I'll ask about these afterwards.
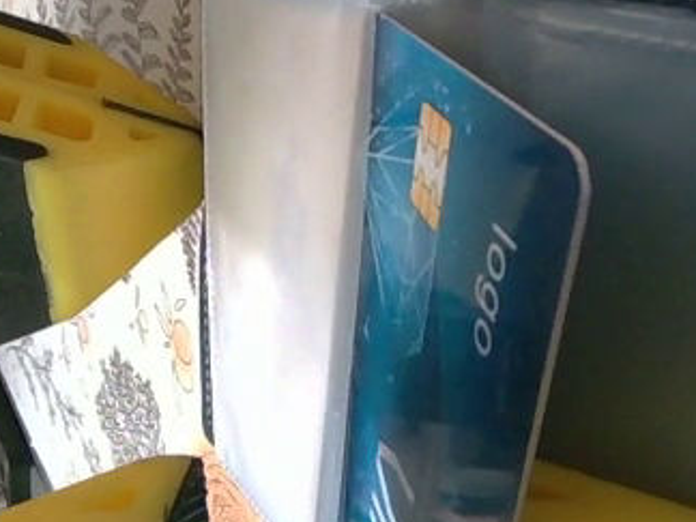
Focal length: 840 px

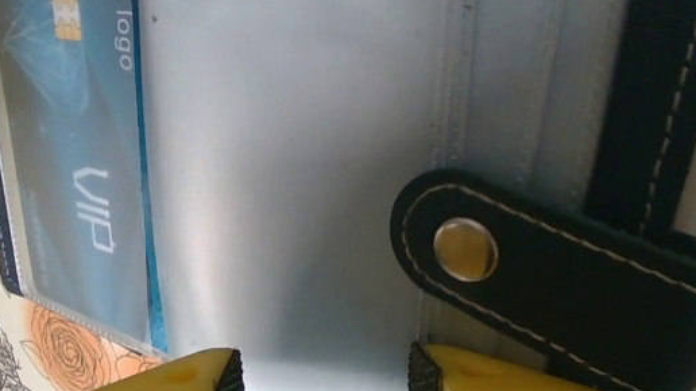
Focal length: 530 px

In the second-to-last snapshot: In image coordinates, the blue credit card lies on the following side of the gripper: right.
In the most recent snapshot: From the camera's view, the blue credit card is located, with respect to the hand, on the left.
